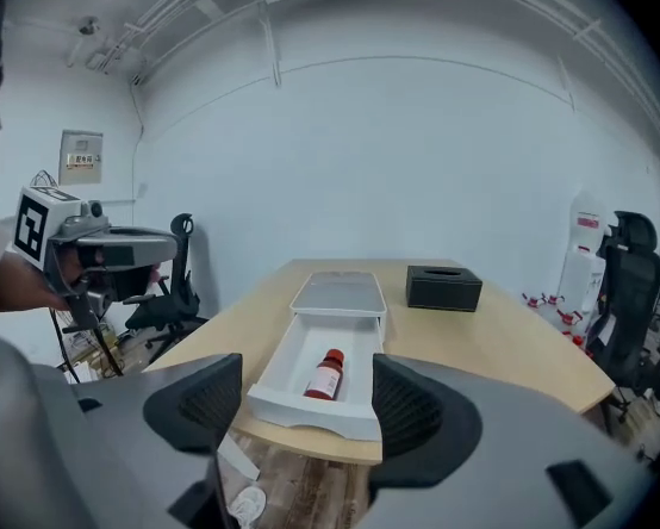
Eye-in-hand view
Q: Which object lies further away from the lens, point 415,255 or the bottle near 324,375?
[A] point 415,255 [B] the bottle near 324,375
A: A
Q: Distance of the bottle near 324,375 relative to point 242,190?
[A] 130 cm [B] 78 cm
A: A
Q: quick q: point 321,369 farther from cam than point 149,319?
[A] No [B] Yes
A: A
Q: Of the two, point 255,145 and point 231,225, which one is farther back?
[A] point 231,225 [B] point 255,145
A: A
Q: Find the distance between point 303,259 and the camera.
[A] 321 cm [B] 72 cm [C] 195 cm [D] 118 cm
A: D
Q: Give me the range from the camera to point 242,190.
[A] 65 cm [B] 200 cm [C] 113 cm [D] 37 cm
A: C
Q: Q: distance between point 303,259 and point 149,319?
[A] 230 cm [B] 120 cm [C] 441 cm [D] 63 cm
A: B
